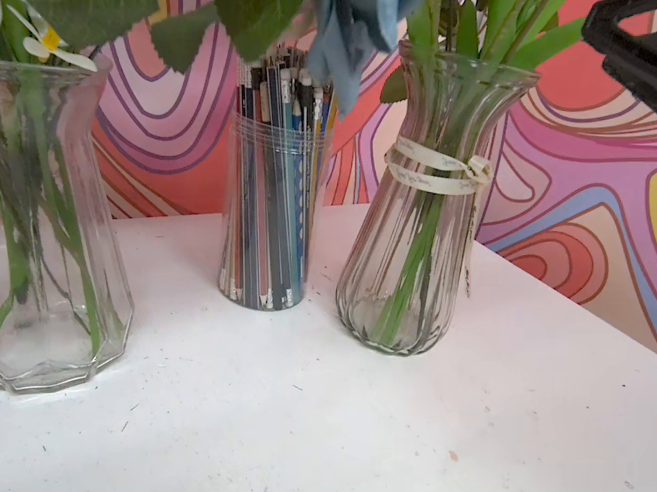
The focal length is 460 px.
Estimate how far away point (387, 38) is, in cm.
10.1
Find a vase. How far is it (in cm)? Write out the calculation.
Location: (37, 305)
Edges: (4, 61), (35, 391)
Size in pixels = √((35 - 4)² + (391 - 61)²) = 331 px
Physical size ≈ 17.9 cm
Depth = focal length · physical size / size in pixels = 460 · 17.9 / 331 = 24.9 cm
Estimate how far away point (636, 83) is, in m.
0.230
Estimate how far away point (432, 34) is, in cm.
30.1
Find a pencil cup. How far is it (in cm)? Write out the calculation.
Location: (274, 168)
Edges: (265, 309), (280, 128)
Size in pixels = √((280 - 265)² + (309 - 128)²) = 182 px
Physical size ≈ 14.5 cm
Depth = focal length · physical size / size in pixels = 460 · 14.5 / 182 = 36.6 cm
